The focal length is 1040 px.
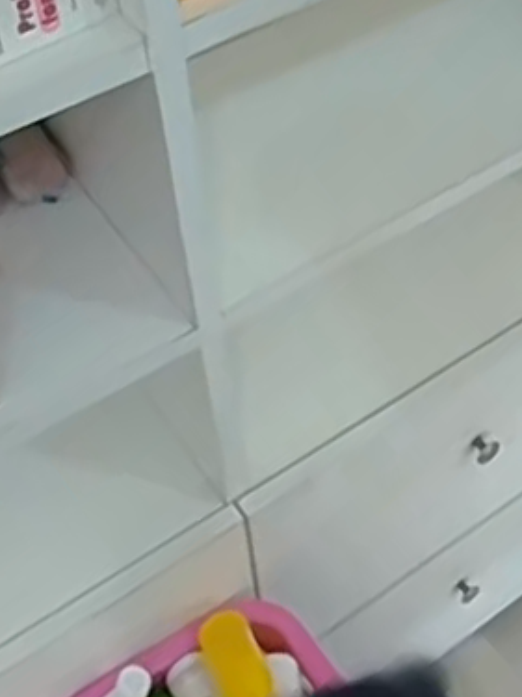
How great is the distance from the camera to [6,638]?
0.84 m

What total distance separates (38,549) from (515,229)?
56.0cm

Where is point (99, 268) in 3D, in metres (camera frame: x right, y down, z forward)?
(-0.109, -0.055, 0.708)

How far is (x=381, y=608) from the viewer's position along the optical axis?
1.23 metres

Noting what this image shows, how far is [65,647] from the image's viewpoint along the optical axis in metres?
0.85

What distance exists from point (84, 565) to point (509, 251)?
0.53 meters

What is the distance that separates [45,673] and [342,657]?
474 mm

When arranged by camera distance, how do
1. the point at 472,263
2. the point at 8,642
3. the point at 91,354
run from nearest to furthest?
the point at 91,354
the point at 8,642
the point at 472,263

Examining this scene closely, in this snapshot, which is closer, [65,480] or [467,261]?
[65,480]

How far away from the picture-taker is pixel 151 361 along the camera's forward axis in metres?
0.67

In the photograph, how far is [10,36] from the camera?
48.2cm

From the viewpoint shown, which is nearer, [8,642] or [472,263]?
[8,642]

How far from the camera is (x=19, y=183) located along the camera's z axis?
73.4 cm

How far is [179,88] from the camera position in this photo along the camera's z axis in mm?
530

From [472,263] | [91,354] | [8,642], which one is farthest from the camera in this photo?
[472,263]

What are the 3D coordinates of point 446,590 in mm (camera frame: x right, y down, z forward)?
(214, 275, 1219)

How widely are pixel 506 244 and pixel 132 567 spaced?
0.50 m

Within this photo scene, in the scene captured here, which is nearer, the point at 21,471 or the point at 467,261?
the point at 21,471

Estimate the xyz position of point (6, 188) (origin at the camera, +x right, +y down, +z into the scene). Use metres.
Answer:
(-0.178, -0.112, 0.733)

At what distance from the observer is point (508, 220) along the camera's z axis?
3.466ft

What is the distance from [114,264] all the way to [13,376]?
10.0 centimetres

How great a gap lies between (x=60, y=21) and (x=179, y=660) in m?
0.56

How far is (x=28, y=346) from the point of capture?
0.68m
